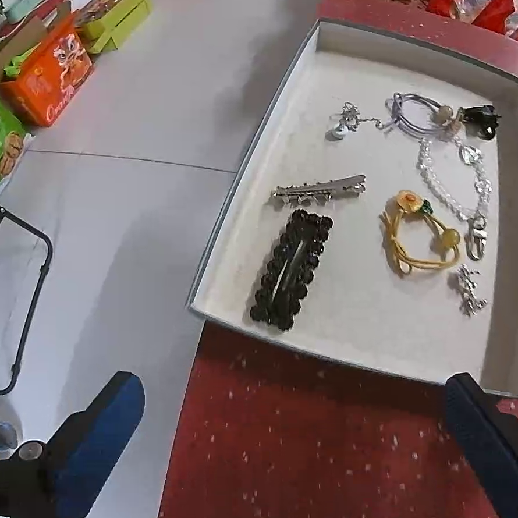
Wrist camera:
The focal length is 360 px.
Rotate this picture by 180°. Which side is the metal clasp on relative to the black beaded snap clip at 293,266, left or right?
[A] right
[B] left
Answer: B
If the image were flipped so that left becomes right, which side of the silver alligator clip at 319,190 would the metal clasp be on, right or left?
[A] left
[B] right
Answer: A
